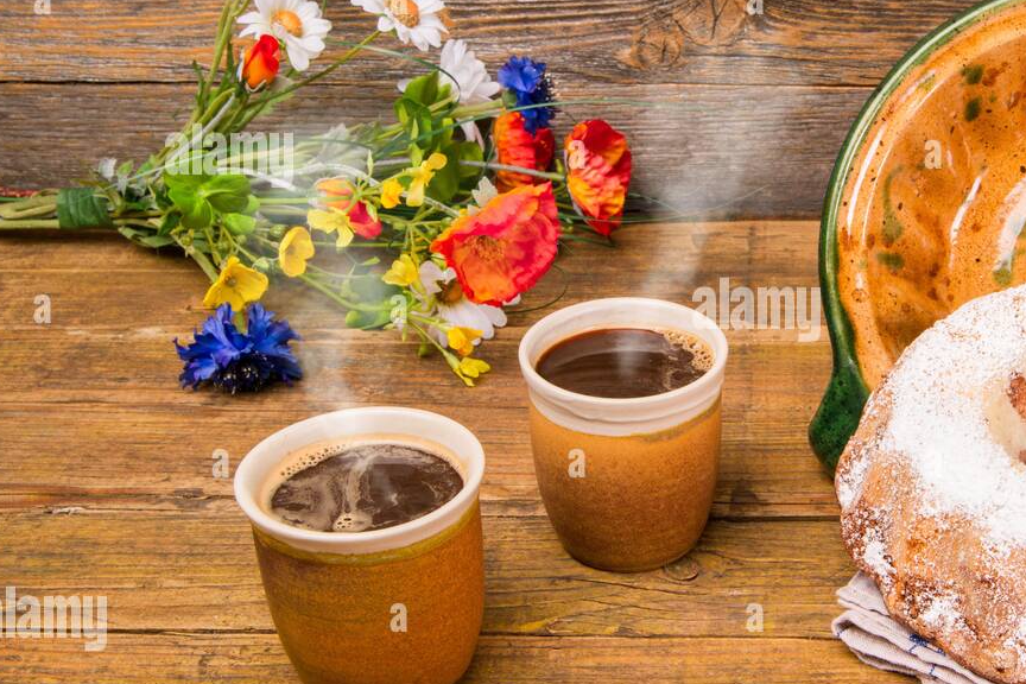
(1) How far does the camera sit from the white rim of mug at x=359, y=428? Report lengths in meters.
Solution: 0.855 meters.
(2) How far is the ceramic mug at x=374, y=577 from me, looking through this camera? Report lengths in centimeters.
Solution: 80.4 centimeters.
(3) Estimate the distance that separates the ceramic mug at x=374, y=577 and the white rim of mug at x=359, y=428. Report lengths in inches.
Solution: 3.0 inches.
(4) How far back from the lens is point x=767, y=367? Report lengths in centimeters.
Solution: 112.9 centimeters.
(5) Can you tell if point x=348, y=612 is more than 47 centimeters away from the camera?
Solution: Yes.
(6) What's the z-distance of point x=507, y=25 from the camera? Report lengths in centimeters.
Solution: 129.0 centimeters.
